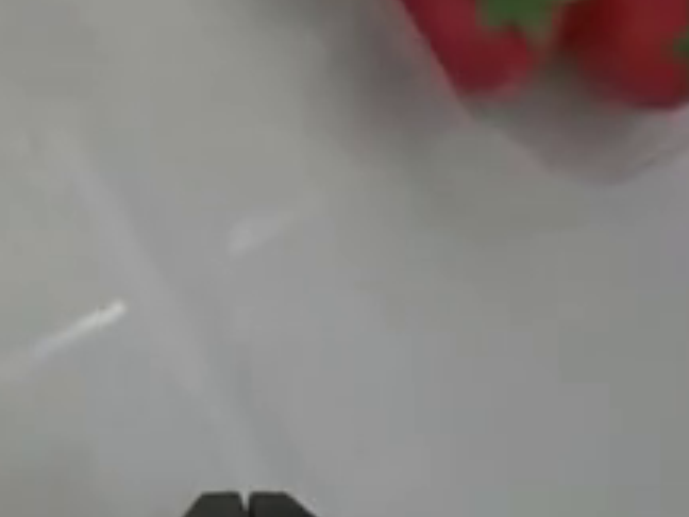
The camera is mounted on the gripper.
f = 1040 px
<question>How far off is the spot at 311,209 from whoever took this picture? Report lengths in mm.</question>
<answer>about 385 millimeters</answer>
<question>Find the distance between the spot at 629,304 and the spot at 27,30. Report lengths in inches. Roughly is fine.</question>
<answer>about 10 inches</answer>
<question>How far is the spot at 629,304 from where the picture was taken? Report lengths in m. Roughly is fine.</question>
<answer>about 0.41 meters</answer>
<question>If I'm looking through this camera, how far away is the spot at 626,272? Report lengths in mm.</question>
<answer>about 415 millimeters</answer>
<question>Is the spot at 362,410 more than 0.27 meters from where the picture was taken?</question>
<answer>yes</answer>
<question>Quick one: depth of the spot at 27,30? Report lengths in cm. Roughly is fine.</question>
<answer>about 37 centimeters</answer>
